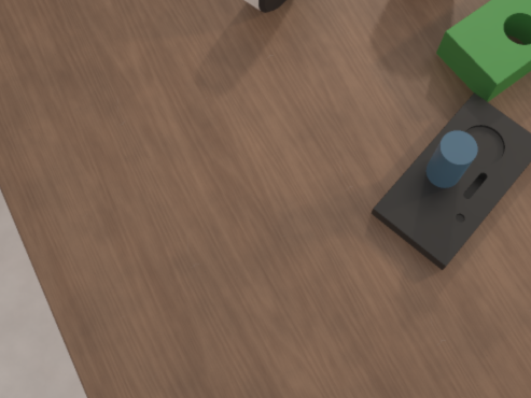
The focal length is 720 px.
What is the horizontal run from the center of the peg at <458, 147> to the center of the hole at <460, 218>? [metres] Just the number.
0.048
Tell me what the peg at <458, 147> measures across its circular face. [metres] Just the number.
0.033
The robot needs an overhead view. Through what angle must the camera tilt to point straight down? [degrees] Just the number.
19
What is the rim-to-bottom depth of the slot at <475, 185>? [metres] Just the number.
0.014
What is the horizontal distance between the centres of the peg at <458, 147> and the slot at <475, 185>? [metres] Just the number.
0.032
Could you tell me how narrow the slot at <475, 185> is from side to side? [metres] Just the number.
0.008
